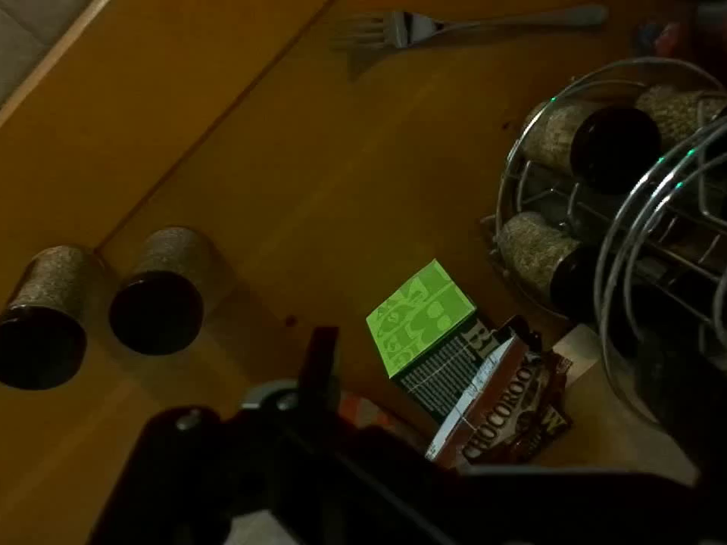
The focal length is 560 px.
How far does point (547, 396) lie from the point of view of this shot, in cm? 35.5 centimetres
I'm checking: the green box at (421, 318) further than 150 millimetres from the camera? yep
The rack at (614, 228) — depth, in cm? 24.9 centimetres
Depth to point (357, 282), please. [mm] 401 millimetres
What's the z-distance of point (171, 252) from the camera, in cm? 31.7 centimetres
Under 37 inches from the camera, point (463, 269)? yep
